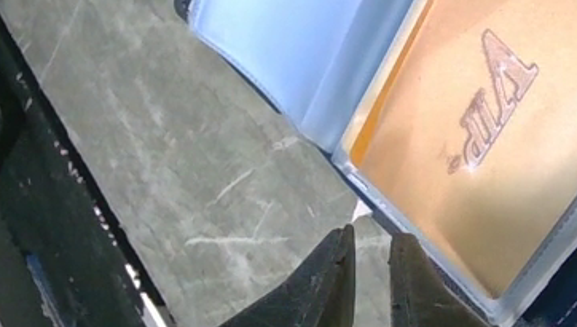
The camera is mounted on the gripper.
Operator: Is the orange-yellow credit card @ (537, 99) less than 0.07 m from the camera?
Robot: no
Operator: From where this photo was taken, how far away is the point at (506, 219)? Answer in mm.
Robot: Depth: 150 mm.
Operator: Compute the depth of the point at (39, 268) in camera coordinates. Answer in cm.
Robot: Close to 33.5 cm.
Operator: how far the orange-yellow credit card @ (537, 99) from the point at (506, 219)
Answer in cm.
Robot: It comes to 2.8 cm.
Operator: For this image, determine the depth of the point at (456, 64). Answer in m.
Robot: Around 0.153 m.
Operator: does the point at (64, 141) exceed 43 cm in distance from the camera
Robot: no
